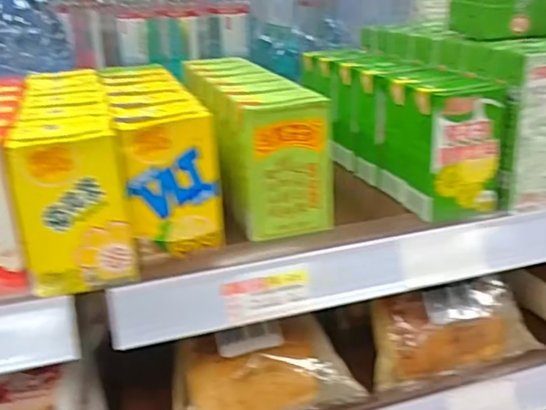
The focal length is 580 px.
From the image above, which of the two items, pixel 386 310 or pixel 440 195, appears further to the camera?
pixel 386 310

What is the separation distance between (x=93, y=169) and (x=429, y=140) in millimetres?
251

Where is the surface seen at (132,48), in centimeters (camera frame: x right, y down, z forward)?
(-17.4, -19.3, 71.5)

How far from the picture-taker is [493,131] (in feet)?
1.521

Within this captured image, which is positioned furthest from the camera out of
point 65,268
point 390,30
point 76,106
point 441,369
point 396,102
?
point 390,30

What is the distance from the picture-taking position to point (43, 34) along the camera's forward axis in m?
0.613

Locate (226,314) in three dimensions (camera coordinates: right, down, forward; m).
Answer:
(-0.033, 0.078, 0.413)

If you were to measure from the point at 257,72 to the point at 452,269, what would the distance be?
0.252 m

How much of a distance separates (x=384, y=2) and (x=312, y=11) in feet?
0.303

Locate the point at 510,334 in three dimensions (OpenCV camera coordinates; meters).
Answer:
(0.231, 0.126, 0.563)

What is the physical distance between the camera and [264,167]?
17.00 inches

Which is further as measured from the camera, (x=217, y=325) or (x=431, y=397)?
(x=431, y=397)

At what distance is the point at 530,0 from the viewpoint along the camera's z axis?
0.487 metres

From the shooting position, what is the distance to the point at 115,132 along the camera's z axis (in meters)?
0.370

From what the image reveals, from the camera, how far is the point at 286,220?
0.451 meters

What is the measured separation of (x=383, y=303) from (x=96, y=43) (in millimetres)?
488

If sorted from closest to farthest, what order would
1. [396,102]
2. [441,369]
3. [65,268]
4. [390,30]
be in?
[65,268]
[396,102]
[441,369]
[390,30]

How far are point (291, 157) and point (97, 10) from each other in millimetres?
427

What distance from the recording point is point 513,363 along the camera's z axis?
0.555 meters

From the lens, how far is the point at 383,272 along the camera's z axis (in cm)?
44.8

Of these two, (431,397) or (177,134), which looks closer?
(177,134)

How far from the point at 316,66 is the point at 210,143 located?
26.2cm

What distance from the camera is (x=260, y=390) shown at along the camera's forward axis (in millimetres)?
492
